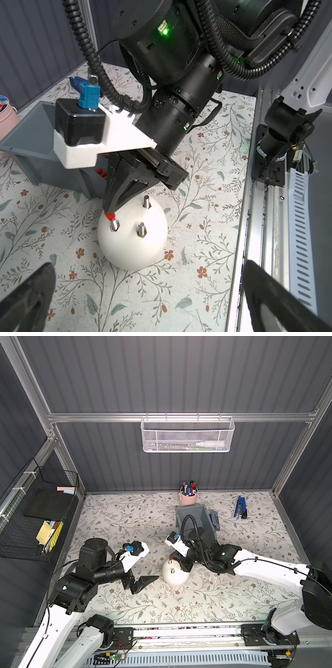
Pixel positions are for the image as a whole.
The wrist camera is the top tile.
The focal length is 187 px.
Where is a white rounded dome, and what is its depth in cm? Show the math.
Pixel: (133, 244)
Endpoints: (101, 250), (167, 219)
Span in pixels = sqrt((167 - 101)^2 + (250 - 219)^2) = 73 px
Physical span ≈ 11.1 cm
Distance = focal length * physical span / span in pixels = 187 * 11.1 / 73 = 28.4 cm
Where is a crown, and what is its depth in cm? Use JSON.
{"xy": [146, 200], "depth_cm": 28.3}
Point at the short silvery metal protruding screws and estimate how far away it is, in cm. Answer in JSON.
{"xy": [114, 224], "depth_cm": 26.4}
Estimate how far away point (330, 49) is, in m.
0.306
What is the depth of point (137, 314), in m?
0.301
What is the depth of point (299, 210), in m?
0.403
